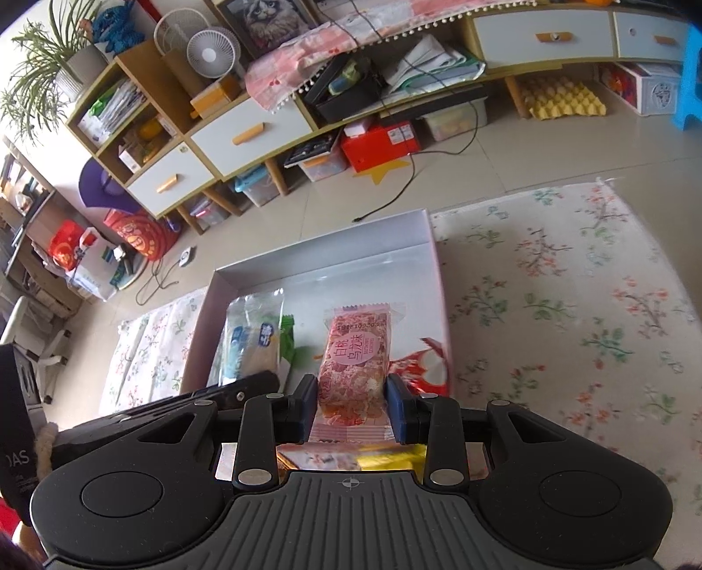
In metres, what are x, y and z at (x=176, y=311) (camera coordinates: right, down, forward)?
(-0.257, 0.013, 0.431)

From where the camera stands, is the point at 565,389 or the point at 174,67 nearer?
the point at 565,389

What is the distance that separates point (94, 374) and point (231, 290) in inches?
57.13

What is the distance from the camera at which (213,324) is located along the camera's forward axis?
1.111 ft

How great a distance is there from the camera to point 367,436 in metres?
0.125

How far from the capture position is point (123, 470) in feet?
0.160

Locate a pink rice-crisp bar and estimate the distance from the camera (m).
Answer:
[356, 368], 0.133 m

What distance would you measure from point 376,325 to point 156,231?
1.489 meters

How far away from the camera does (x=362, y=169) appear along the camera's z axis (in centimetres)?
99.0

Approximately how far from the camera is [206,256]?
1.156 m

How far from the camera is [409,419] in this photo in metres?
0.091

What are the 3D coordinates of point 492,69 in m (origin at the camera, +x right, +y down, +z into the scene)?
(0.386, -0.646, 0.674)

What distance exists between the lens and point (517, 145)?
0.779m

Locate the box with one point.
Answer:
(421, 228)

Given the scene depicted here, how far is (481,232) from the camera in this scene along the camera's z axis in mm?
292

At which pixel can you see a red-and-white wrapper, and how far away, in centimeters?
[421,373], 20.5 centimeters

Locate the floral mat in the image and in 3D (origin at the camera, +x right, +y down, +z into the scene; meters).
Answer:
[557, 307], at (0.163, 0.004, 0.223)

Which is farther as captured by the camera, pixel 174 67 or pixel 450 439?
pixel 174 67

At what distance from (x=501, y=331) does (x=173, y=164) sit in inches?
44.78

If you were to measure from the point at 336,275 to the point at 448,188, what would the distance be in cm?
59.9

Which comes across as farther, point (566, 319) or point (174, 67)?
point (174, 67)
